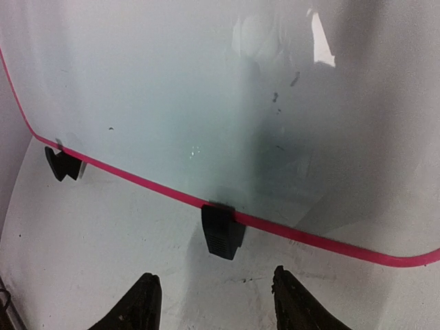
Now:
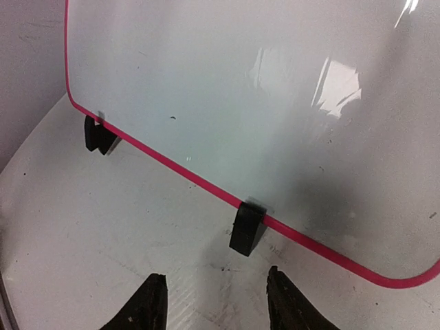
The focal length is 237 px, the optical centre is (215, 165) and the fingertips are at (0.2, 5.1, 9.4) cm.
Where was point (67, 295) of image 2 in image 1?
out of view
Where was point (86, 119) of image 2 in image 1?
[45, 150]
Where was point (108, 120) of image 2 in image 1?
[65, 145]
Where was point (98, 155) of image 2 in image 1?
[71, 183]
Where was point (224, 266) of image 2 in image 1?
[245, 277]
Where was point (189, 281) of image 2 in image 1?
[213, 303]
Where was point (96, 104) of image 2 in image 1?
[52, 132]
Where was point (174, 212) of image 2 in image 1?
[171, 233]
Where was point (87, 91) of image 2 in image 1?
[42, 123]
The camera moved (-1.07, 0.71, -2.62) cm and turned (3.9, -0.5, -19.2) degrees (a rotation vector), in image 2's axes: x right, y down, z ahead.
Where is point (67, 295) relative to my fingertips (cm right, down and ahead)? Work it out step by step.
Same point in image 1: out of view, so can't triangulate
Depth ≈ 15.6 cm
Right of the camera ≈ -12.7 cm
Down from the camera ≈ 11.2 cm
From the fingertips = (right, down, depth) - fingertips = (-12.7, 11.2, 15.6) - (0.2, 5.1, 9.4) = (-12.9, 6.1, 6.2) cm
Is that point where the fingertips would close? no
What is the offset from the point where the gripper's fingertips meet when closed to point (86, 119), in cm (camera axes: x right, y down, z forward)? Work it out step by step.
Same point in image 1: (45, 150)
Lens distortion: too large to triangulate
Depth ≈ 19.9 cm
Right of the camera ≈ -12.2 cm
Down from the camera ≈ -4.4 cm
From the fingertips = (right, down, depth) - fingertips = (-12.2, -4.4, 19.9) - (0.2, 5.1, 9.4) = (-12.4, -9.5, 10.5) cm
Is that point where the fingertips would close? no
